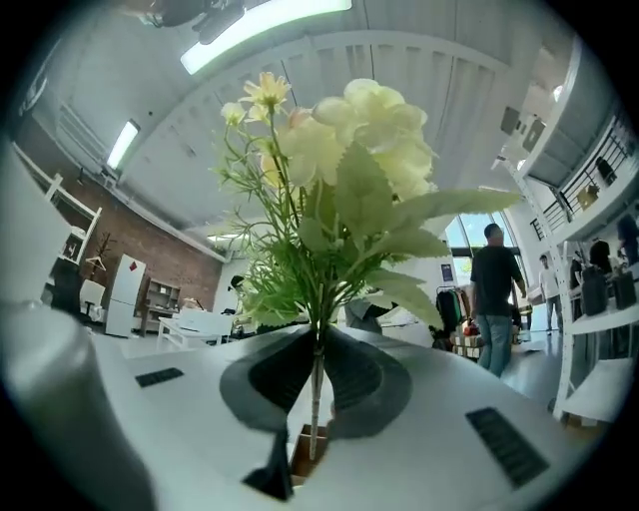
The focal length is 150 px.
Find the depth of point 211,196.
230 cm
Depth reading at point 453,232?
368 cm
Give the depth of point 424,133 relative to the camera.
115 cm
Point 229,206 from point 424,133, distance?
318 cm
depth of point 257,131
128 cm
